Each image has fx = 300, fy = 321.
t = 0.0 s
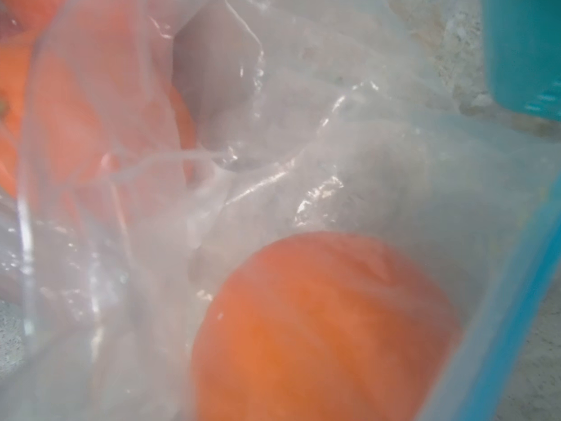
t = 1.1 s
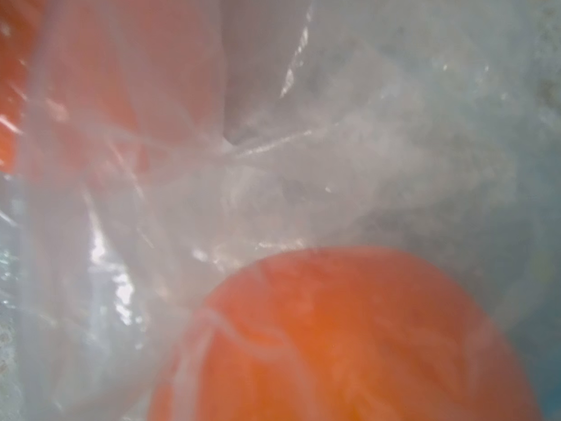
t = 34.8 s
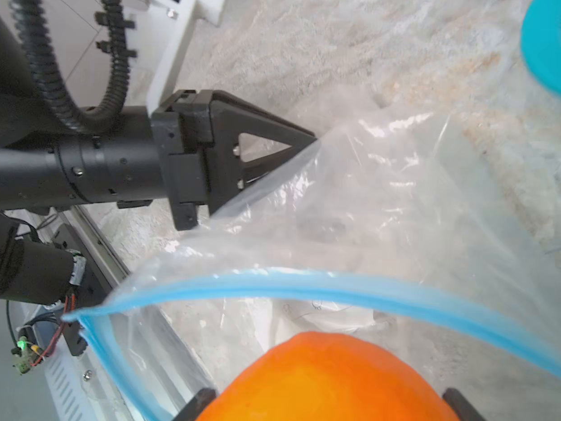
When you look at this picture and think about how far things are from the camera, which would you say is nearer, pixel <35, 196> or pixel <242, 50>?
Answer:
pixel <35, 196>
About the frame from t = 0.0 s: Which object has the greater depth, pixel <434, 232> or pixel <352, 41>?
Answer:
pixel <352, 41>
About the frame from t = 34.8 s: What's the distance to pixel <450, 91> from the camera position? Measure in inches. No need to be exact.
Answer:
9 inches
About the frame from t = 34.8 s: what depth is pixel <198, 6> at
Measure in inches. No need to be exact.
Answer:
7 inches
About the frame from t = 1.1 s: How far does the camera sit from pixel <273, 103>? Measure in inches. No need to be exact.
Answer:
5 inches
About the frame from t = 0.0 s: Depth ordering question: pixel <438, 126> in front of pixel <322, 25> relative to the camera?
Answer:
yes
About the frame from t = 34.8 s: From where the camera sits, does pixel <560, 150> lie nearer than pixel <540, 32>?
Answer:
no
